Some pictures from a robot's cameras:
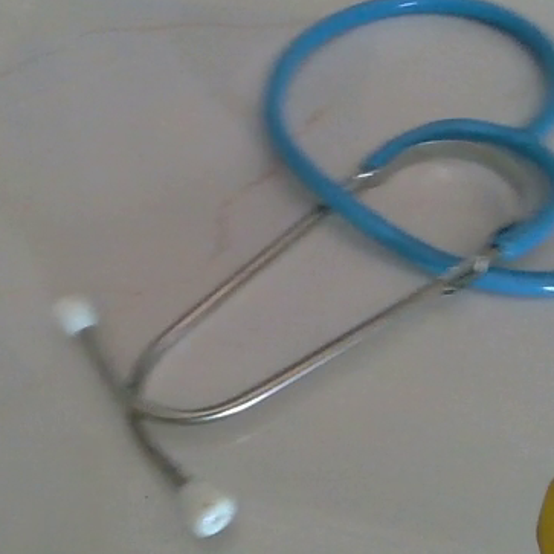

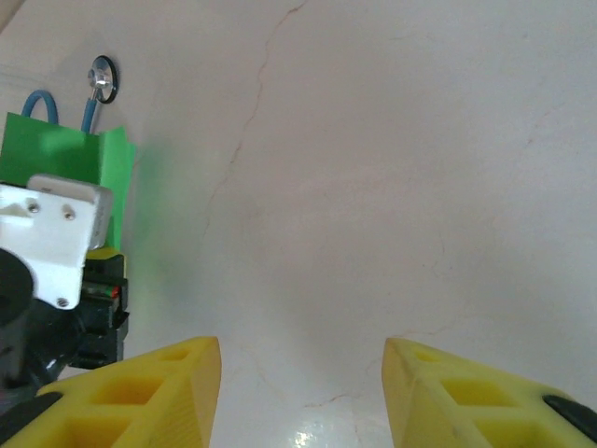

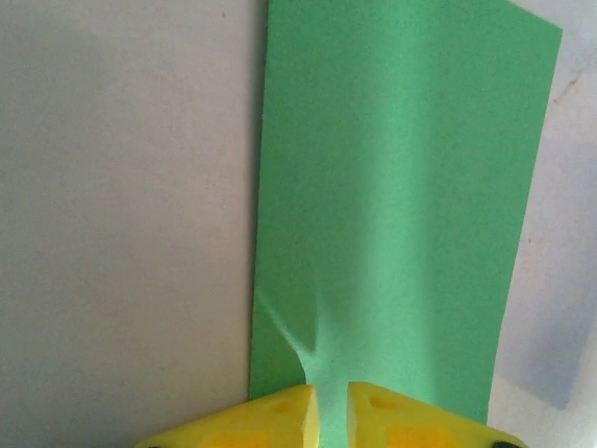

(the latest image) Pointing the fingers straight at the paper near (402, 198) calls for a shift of 1.7 cm right and 4.2 cm up.
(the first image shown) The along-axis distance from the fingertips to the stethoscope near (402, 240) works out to 11.2 cm.
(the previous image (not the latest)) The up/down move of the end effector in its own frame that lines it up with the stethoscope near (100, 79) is 3.9 cm up.
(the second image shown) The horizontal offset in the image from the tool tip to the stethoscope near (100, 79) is 20.0 cm left.
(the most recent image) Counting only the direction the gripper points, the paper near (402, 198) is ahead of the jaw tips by 1.9 cm.
